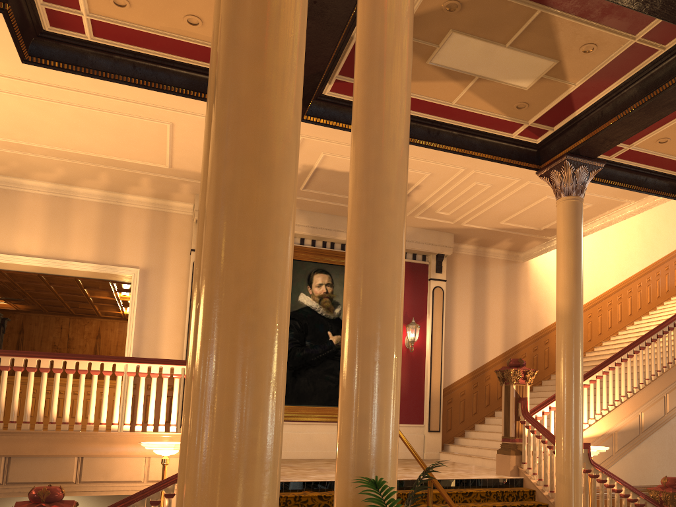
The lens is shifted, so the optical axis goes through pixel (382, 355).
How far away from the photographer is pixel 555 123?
7.46 m

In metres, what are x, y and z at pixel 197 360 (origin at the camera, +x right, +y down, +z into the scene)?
(-0.68, 0.02, 2.12)

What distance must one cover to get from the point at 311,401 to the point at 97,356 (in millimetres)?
4967

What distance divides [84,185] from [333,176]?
4.53 meters

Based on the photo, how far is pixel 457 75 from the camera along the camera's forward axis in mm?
6486

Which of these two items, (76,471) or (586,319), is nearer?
(76,471)

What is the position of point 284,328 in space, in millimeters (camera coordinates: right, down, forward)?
(-378, -105, 2199)

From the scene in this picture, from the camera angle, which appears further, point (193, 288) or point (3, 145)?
point (3, 145)

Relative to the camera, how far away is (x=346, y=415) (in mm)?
3151

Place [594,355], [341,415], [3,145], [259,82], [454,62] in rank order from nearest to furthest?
[259,82], [341,415], [454,62], [3,145], [594,355]

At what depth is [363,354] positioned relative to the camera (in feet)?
10.3

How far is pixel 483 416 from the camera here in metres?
12.8

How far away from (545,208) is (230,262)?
963 centimetres

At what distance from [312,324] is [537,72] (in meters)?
6.39

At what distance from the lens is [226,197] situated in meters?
2.13

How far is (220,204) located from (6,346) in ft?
49.3

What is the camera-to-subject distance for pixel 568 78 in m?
6.48

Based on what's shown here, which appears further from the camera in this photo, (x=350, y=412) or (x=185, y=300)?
(x=185, y=300)

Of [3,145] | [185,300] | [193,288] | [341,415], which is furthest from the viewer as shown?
[185,300]

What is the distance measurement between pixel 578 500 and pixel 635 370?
327 centimetres

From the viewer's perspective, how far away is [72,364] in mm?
6642

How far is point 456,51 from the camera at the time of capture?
6056 mm

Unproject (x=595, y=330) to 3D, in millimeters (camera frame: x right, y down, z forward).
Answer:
(5233, -627, 14194)
